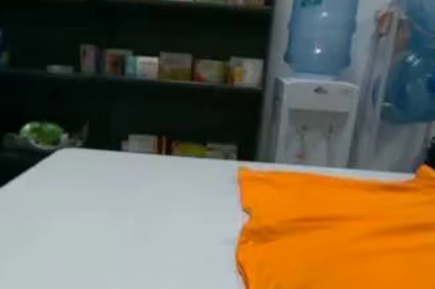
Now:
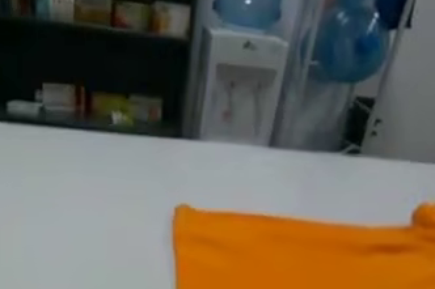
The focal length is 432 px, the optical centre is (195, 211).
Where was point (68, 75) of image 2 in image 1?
[151, 127]
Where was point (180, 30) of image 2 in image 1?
[253, 81]
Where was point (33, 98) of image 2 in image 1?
[120, 148]
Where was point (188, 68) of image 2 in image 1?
[261, 116]
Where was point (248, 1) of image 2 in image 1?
[318, 51]
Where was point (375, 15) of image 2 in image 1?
out of view
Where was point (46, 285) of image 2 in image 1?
[143, 256]
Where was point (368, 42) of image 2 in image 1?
out of view
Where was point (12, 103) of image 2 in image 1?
hidden
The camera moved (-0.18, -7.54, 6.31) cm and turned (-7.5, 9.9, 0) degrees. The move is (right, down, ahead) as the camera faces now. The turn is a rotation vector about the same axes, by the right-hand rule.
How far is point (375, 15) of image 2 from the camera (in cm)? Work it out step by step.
Same point in image 1: out of view, so can't triangulate
Depth by eye ≈ 167.0 cm
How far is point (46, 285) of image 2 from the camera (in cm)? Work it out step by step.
Same point in image 1: (143, 256)
Lens distortion: small
With the camera's turn undone = (143, 256) rotated by (7.5, -9.9, 0) degrees = (65, 200)
Disparity in y = 200 − 285 = -85 px
Pixels from centre = 200 − 211 = -11 px
Depth = (focal length × move down − pixels from centre × move ahead) ÷ disparity = (432 × (-7.54) − (-11) × 6.31) ÷ (-85) = (-3257.28 − (-69.41)) ÷ (-85) = -3187.87 ÷ (-85) = 37.5 cm
